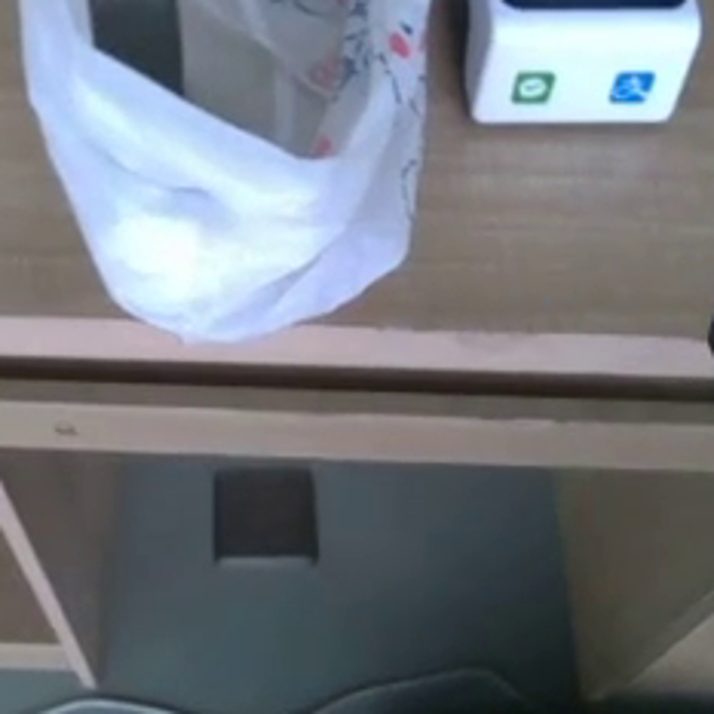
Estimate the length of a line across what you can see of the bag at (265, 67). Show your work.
Physical span ≈ 13.8 cm
Edge pixels: (26, 67), (424, 67)
Span in pixels = 424 - 26 = 398 px
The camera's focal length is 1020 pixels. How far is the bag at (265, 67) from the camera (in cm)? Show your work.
Depth = focal length · physical span / span in pixels = 1020 · 13.8 / 398 = 35.4 cm
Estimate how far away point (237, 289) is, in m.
0.36
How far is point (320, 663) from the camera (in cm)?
105.9
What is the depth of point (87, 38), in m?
0.33
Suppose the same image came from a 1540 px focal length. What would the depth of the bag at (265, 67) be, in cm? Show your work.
Depth = focal length · physical span / span in pixels = 1540 · 13.8 / 398 = 53.4 cm
